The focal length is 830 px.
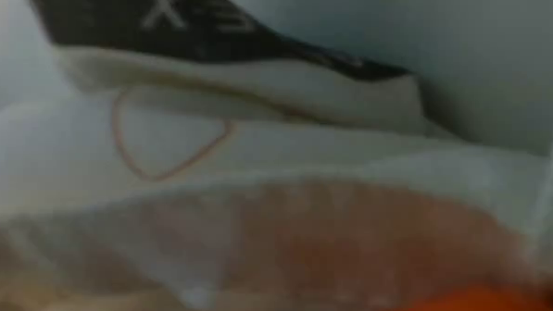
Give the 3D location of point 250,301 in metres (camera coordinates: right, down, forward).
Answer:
(-0.004, 0.020, 0.113)

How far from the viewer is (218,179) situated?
10.3 cm

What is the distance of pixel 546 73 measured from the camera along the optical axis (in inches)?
4.57

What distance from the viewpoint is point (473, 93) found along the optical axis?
124 millimetres

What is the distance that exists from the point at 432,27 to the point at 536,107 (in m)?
0.021

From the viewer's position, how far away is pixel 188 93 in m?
0.111

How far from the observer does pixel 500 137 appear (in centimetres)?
12.2

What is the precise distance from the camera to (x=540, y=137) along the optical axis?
0.118 metres

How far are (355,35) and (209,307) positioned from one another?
51 millimetres

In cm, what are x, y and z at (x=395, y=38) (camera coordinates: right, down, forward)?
(1.9, -1.8, 13.2)

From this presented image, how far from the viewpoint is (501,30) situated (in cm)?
11.9

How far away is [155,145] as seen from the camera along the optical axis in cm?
10.7

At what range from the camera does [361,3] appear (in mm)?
135

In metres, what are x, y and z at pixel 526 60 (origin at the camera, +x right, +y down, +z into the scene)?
(0.036, -0.014, 0.118)
